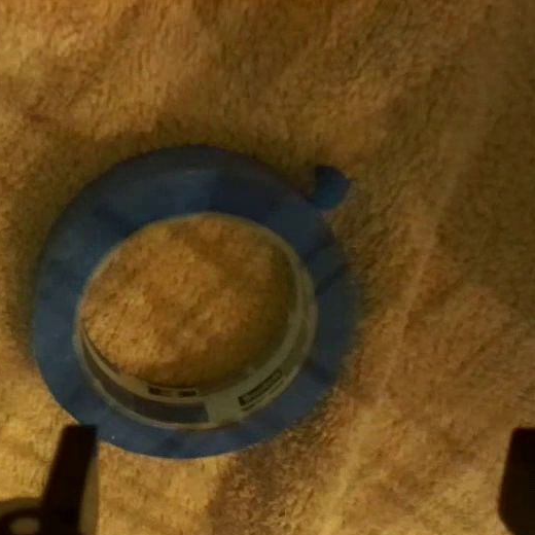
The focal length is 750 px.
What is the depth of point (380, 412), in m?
0.306
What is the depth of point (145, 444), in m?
0.280
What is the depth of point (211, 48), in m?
0.227
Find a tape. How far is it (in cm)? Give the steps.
Pixel: (166, 422)
Endpoints: (37, 278), (352, 330)
Apparent size = sqrt((352 - 37)^2 + (330 - 278)^2) = 319 px
True size: about 10.8 cm
Distance = focal length * true size / apparent size = 750 * 10.8 / 319 = 25.4 cm
